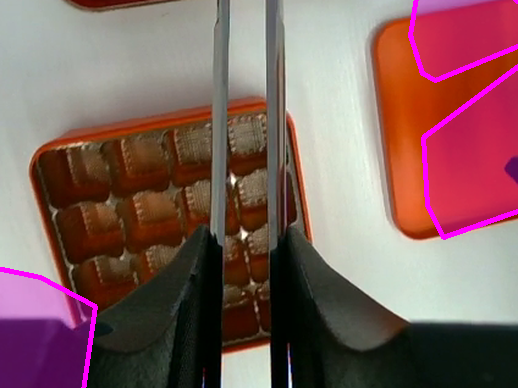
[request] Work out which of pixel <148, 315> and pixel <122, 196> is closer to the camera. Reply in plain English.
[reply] Should be pixel <148, 315>.
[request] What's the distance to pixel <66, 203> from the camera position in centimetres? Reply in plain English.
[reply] The camera is 33.7cm from pixel <66, 203>.
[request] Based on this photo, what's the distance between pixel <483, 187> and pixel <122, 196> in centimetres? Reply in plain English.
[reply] Around 30.3cm, point to point.
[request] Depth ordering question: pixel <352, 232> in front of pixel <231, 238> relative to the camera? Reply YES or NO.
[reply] NO.
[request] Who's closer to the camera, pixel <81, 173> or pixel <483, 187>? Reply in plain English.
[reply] Pixel <81, 173> is nearer the lens.
